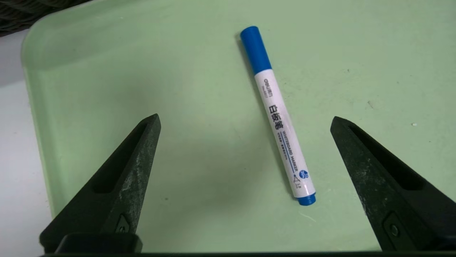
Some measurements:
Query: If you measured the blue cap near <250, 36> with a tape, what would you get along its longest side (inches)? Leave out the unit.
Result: 1.4
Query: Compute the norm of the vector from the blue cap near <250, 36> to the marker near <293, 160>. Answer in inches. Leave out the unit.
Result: 4.0
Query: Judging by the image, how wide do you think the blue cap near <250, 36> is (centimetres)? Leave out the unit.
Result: 1.4
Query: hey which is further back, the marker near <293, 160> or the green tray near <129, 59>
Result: green tray
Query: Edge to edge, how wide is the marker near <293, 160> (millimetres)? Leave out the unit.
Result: 15
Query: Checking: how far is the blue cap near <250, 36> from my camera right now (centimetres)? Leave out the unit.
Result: 18.0
